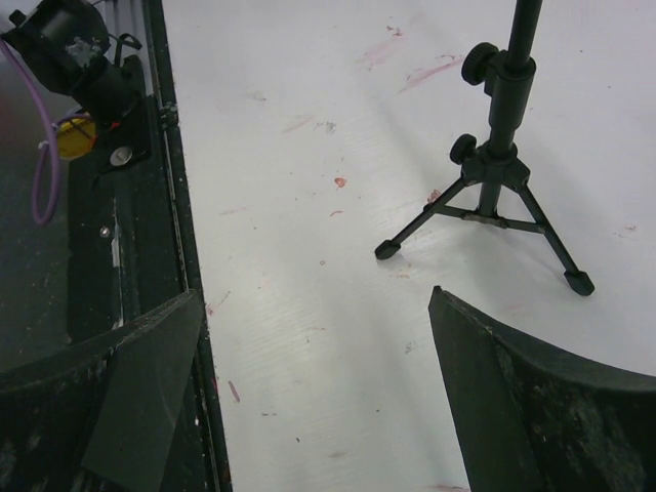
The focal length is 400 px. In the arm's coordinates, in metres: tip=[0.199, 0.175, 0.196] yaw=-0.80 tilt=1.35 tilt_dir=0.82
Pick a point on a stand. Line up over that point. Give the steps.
Stand: pixel (490, 164)
Spot straight below the gripper: (375, 380)
Gap right in the picture ≈ 0.093 m
Gap up in the picture ≈ 0.113 m
Picture right, in the arm's axes = (cos(yaw), sin(yaw)) = (cos(-0.80), sin(-0.80)) = (0.697, -0.717)
Picture up, in the arm's axes = (-sin(yaw), cos(yaw)) = (0.717, 0.697)
Move = gap right × picture right + gap up × picture up = 0.093 × (0.697, -0.717) + 0.113 × (0.717, 0.697) = (0.146, 0.012) m
Goal = tip + move = (0.199, 0.175) + (0.146, 0.012) = (0.345, 0.187) m
Distance to move = √(0.146² + 0.012²) = 0.146 m
Lined up already (within 0.02 m)? 0.146 ≥ 0.02, so no
